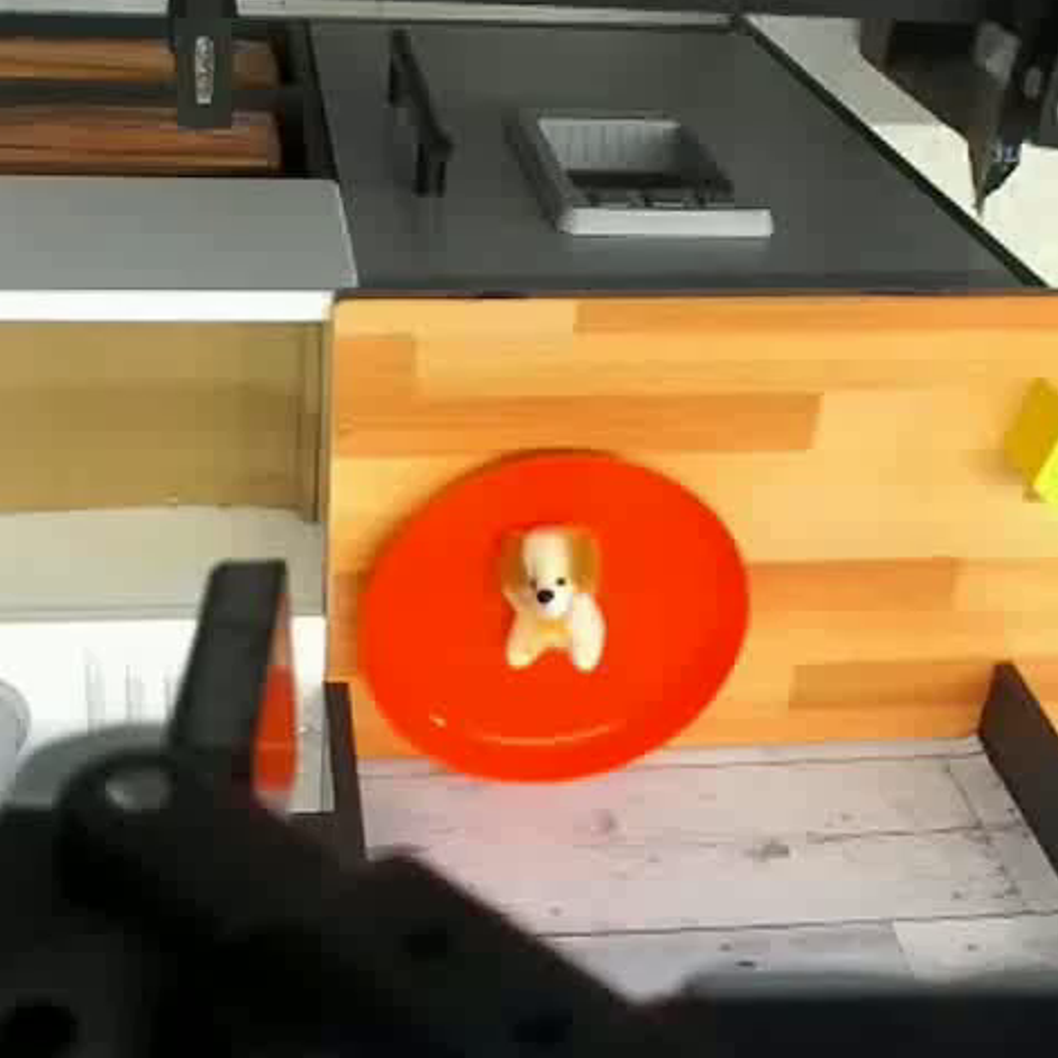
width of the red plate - 182 mm.
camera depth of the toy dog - 739 mm.
